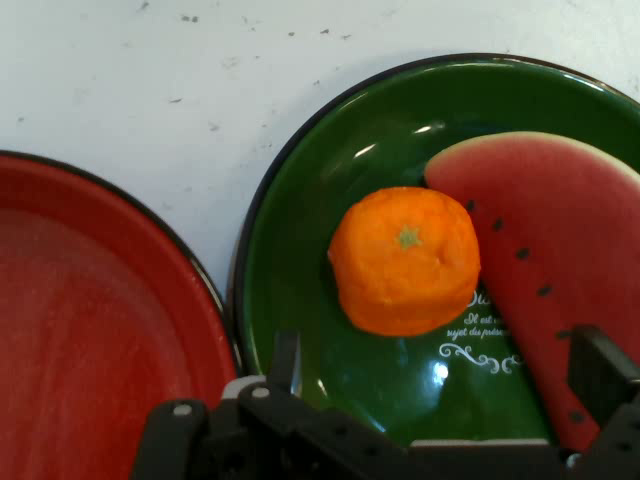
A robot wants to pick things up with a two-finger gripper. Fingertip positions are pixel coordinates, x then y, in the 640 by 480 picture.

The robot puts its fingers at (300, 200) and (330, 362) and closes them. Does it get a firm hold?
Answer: No

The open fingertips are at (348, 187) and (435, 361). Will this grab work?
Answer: Yes

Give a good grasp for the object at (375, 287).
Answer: [[316, 221], [487, 319]]

